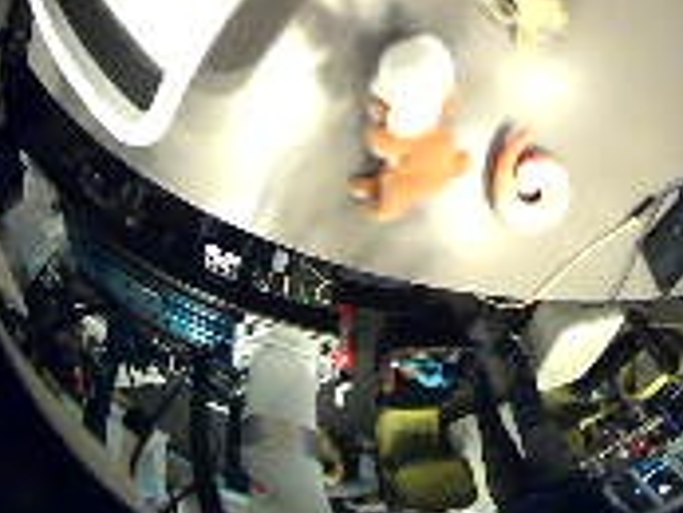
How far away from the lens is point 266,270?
0.934 metres

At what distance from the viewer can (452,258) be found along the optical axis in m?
0.453

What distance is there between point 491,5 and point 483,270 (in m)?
0.403

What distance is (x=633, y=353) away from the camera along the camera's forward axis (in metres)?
1.802

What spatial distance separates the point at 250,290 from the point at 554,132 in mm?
508

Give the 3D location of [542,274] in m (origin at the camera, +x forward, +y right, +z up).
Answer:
(0.484, 0.346, -0.063)

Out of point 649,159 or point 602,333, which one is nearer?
point 649,159

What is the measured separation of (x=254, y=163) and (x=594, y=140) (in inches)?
19.12

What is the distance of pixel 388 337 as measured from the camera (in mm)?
1441

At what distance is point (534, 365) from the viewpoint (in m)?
1.460

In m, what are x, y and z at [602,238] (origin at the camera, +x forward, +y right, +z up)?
(0.434, 0.465, -0.018)

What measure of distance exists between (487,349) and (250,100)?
1.690 m

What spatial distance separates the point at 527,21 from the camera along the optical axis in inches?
7.66

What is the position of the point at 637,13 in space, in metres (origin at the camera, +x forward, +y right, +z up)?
(0.167, 0.403, 0.304)

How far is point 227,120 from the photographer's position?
1.133 ft

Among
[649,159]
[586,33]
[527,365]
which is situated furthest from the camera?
[527,365]

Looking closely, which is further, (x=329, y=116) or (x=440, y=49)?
(x=329, y=116)

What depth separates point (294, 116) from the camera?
1.089 ft

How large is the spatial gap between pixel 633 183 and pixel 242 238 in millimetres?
718

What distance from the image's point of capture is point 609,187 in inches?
14.38

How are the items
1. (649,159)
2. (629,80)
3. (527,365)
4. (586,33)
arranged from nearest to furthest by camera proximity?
(586,33)
(629,80)
(649,159)
(527,365)

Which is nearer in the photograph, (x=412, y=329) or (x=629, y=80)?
(x=629, y=80)

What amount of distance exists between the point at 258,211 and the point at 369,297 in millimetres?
1039
